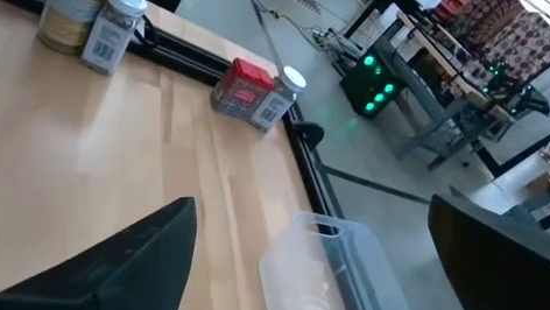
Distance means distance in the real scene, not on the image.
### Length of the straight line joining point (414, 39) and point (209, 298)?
It comes to 3823 mm.

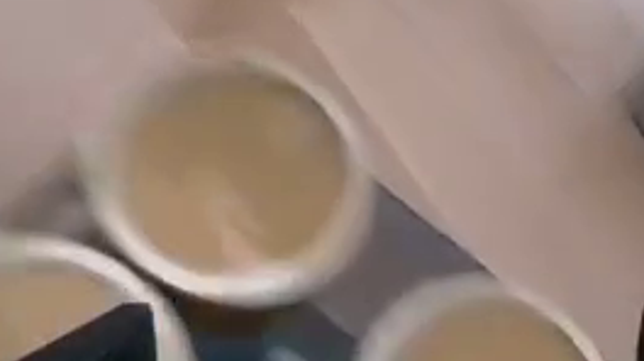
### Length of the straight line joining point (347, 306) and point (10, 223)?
It comes to 118 mm.

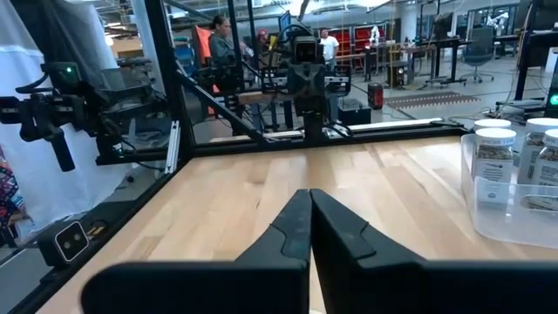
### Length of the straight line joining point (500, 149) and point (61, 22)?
It comes to 3210 mm.

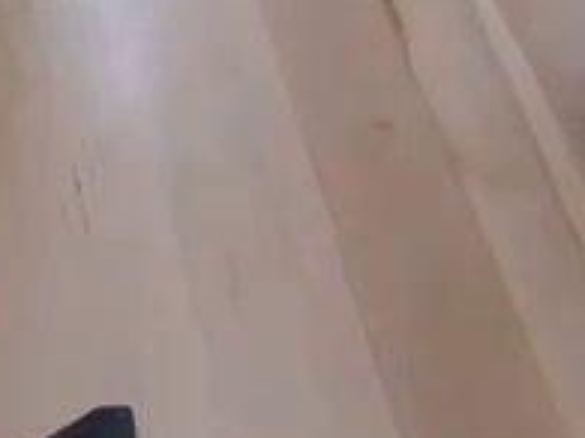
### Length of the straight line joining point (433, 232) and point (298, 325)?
It comes to 58 mm.

